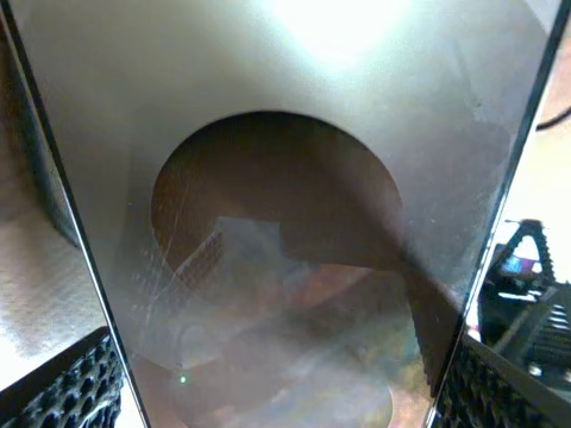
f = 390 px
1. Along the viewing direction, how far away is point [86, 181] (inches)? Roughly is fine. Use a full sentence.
The range from the camera to point [86, 181] is 3 inches.
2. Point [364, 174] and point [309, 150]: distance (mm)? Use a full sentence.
The direct distance between point [364, 174] and point [309, 150] works out to 11 millimetres.
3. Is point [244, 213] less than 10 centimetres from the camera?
Yes
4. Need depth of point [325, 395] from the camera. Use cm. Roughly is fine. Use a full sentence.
The camera sees point [325, 395] at a depth of 10 centimetres.
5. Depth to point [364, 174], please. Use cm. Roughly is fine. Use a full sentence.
The camera is separated from point [364, 174] by 7 centimetres.
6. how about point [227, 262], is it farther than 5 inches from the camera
No
